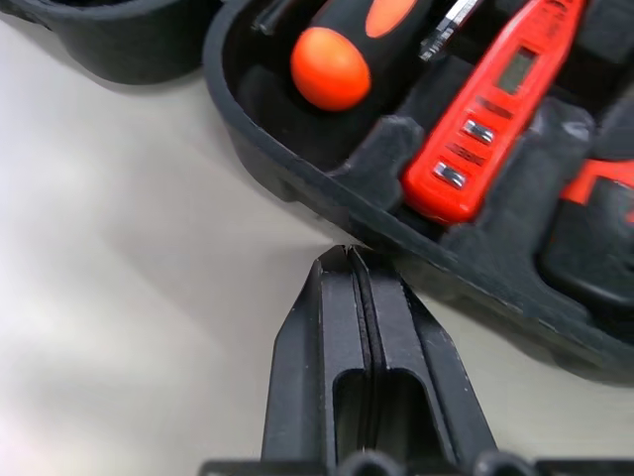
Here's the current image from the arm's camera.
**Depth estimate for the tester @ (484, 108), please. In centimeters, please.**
9.4 centimeters

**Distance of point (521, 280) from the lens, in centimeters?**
8.2 centimeters

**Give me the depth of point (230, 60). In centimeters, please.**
9.0 centimeters

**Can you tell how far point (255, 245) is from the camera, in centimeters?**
9.9 centimeters

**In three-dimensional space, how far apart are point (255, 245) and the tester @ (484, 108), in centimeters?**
6.6 centimeters

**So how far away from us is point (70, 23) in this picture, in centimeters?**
8.8 centimeters

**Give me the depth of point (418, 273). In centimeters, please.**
8.6 centimeters

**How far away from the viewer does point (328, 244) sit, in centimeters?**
10.2 centimeters

